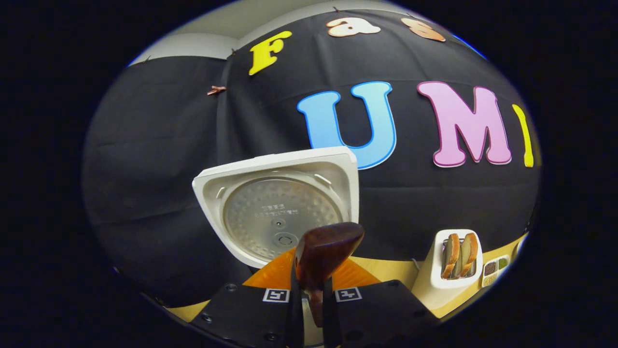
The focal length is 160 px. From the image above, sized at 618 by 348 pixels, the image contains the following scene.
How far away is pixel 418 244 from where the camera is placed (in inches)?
15.23

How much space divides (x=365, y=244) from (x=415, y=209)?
0.721ft

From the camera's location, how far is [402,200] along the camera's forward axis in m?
0.41

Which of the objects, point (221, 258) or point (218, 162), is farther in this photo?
point (221, 258)

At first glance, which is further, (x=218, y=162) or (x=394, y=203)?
(x=218, y=162)

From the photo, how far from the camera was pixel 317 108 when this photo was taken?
44.8cm

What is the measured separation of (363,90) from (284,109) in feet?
0.90

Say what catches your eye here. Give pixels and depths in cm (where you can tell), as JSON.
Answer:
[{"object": "lid", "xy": [280, 212]}, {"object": "spoon", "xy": [326, 249], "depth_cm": 6.5}, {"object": "white toaster", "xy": [456, 261]}]

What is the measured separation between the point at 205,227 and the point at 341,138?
863mm

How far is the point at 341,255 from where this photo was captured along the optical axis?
6.8cm

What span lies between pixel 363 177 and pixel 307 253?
41.2 cm

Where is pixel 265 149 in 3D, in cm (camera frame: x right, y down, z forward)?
(-16.2, -11.4, 53.7)

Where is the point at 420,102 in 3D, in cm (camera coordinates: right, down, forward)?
(32.9, -25.5, 32.0)

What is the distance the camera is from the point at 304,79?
0.43 metres

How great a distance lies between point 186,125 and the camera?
567mm

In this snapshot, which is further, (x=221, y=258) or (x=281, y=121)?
(x=221, y=258)

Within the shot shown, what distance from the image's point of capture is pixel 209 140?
24.26 inches

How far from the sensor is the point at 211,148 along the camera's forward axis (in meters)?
0.63
